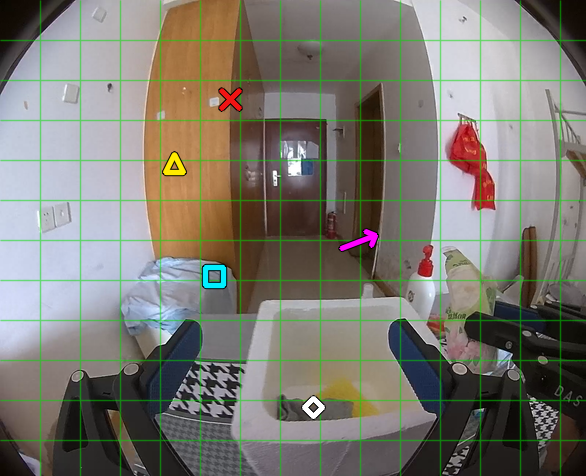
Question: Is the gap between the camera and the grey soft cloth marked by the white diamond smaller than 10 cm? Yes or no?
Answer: No

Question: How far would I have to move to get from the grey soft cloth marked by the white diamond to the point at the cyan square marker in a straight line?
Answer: 110.0 cm

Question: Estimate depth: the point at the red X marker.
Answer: 104.3 cm

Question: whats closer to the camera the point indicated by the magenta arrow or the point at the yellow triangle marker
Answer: The point at the yellow triangle marker

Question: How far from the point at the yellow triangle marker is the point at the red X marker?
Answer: 50.6 cm

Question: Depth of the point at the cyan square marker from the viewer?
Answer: 122.1 cm

